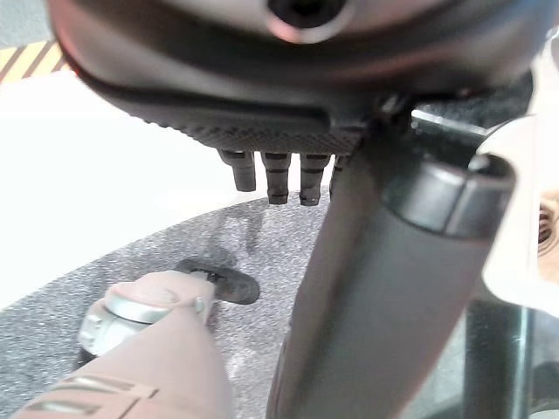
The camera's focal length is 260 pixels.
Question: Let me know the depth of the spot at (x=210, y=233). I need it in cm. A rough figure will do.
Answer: It's about 61 centimeters away.

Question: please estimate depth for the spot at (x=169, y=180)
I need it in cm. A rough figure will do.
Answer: That's 60 centimeters.

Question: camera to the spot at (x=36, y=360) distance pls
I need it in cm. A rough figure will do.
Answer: 51 centimeters from the camera.

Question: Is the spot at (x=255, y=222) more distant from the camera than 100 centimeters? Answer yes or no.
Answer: No

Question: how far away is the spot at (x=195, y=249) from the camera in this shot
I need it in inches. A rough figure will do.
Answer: Roughly 23 inches.

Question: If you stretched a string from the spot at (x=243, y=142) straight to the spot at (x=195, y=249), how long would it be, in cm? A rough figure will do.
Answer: Approximately 57 centimeters.

